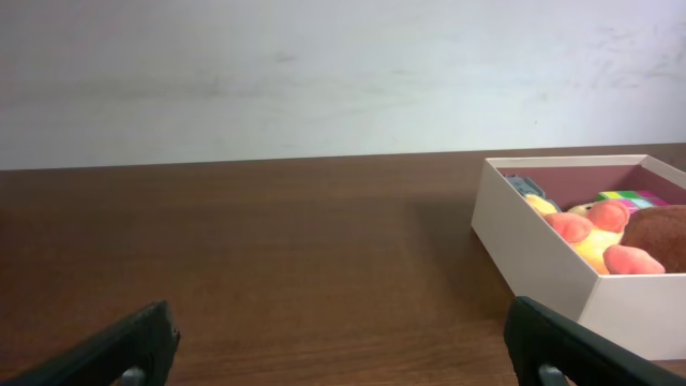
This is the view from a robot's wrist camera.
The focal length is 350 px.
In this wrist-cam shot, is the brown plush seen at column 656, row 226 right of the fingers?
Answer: Yep
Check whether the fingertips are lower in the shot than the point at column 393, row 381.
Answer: Nope.
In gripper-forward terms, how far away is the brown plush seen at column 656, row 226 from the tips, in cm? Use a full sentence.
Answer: Only counting the approach direction, the brown plush seen at column 656, row 226 is forward of the fingertip plane by 18.4cm.
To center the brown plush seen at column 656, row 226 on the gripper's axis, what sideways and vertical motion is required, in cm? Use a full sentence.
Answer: The alignment correction needed for the brown plush seen at column 656, row 226 in the end effector's frame is 26.9cm right and 8.4cm down.
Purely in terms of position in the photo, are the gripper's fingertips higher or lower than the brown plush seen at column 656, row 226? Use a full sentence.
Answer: The gripper's fingertips are lower in the photo.
